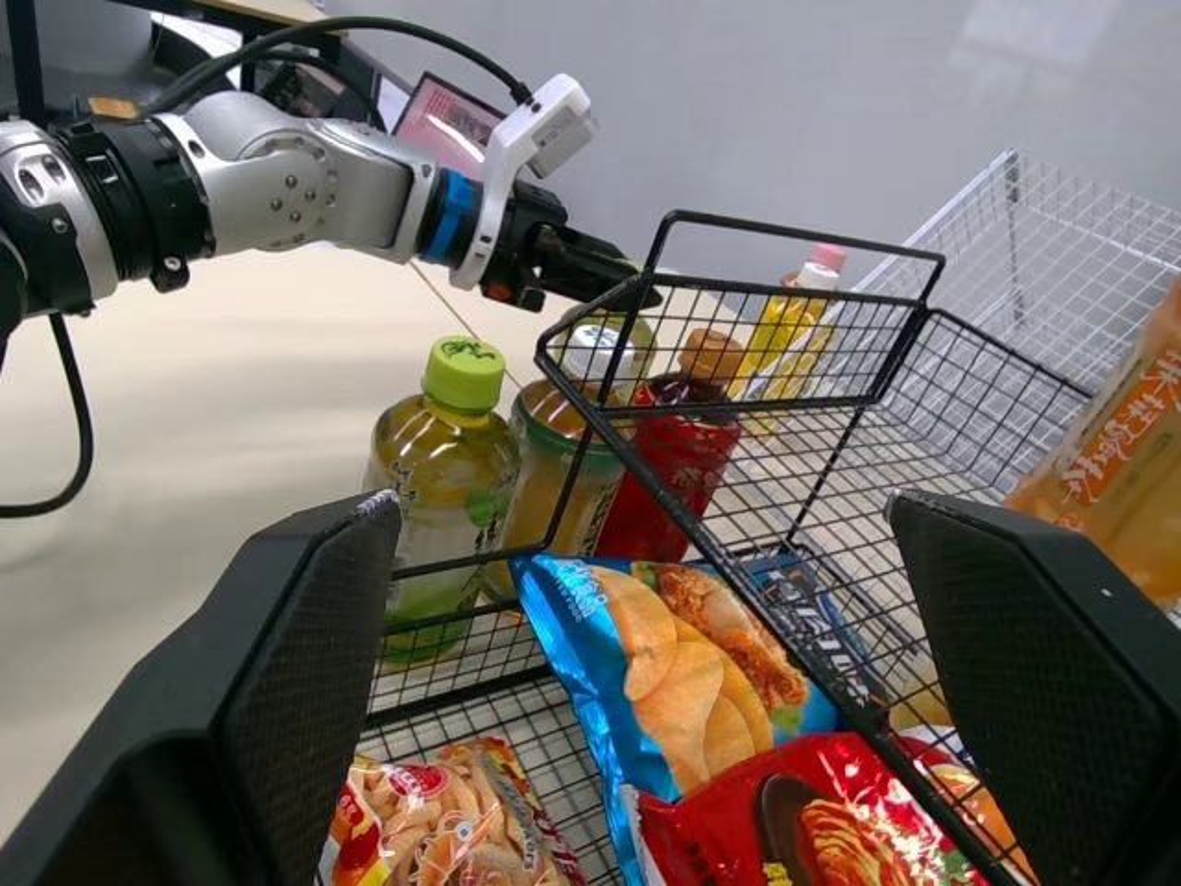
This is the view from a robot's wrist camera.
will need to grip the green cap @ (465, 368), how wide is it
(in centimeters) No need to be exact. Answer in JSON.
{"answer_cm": 3}
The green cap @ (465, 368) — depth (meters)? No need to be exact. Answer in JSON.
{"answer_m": 0.26}
